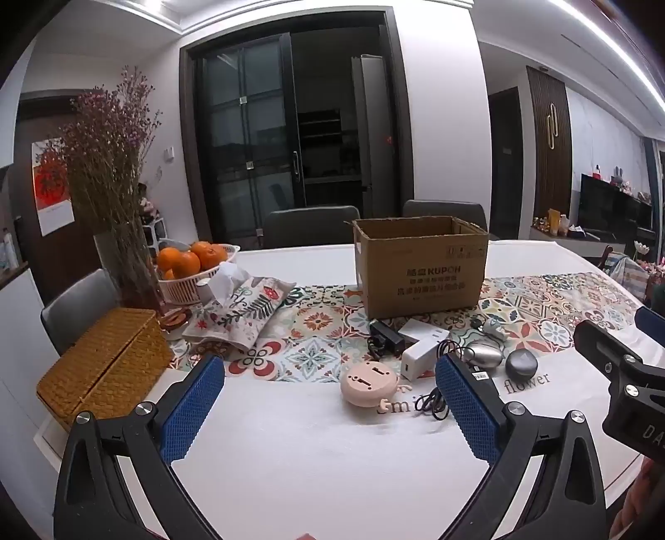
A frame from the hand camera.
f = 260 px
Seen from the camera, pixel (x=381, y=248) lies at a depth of 385 mm.
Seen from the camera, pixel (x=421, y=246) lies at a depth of 385 mm.
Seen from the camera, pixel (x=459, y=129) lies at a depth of 1289 mm.
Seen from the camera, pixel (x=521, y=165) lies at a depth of 2198 mm.
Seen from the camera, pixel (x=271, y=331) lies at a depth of 453 mm.
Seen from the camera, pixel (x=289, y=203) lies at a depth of 1732 mm.
